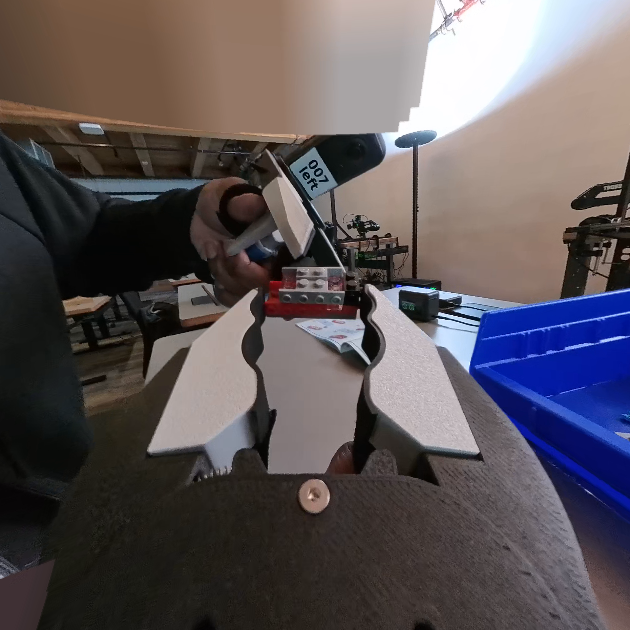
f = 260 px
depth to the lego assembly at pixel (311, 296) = 12.7 cm.
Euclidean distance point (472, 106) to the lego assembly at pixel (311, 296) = 337.7 cm.
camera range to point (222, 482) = 5.2 cm.
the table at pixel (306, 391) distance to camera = 33.5 cm.
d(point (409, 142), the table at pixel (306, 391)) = 318.0 cm.
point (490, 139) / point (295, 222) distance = 317.5 cm.
